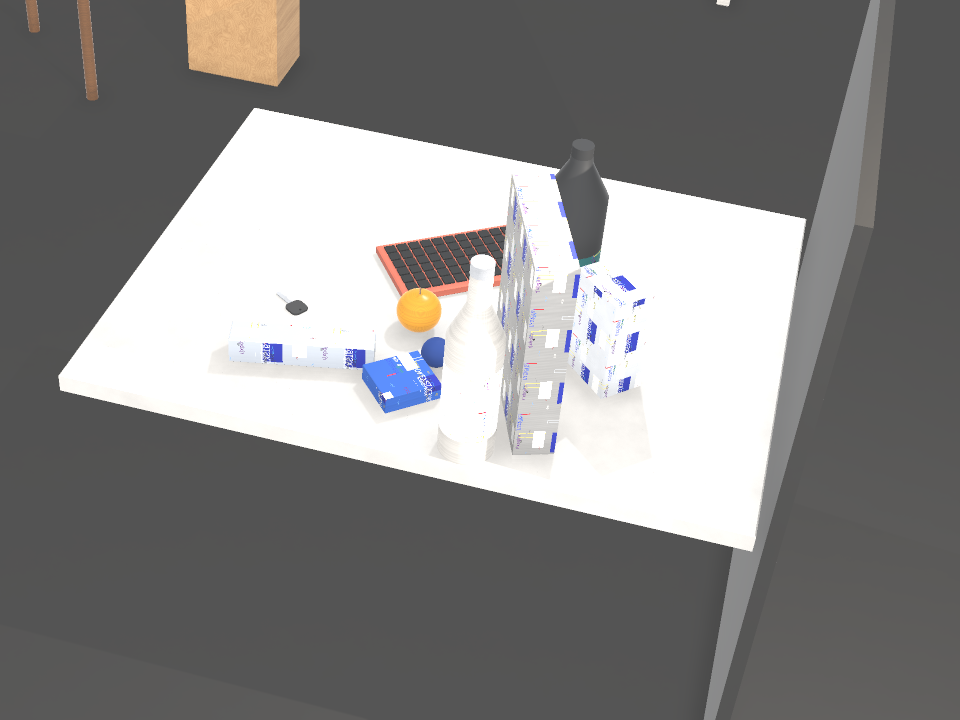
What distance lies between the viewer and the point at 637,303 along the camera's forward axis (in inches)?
80.47

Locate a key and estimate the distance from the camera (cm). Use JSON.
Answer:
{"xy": [293, 305], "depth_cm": 223.2}

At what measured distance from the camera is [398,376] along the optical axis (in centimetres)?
209.4

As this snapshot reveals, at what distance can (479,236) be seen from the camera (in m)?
2.380

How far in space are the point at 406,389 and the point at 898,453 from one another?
1.327 metres

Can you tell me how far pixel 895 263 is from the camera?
3.518 m

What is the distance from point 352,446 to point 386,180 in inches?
24.53

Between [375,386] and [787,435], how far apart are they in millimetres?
548

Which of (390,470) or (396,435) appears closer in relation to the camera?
(396,435)

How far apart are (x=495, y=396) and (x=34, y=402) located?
4.339ft

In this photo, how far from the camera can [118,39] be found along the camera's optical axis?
4030 millimetres

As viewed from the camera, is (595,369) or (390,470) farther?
(390,470)

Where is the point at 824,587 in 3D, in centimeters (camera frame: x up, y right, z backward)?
(-40.3, 61.0, -273.7)

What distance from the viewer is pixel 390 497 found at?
2.827 meters

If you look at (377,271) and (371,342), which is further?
(377,271)

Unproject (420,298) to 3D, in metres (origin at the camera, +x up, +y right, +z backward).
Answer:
(0.087, -0.084, -2.178)

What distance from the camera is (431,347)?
2128 millimetres

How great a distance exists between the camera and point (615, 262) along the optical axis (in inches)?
82.70

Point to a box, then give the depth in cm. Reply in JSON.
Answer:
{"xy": [611, 327], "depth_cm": 205.2}
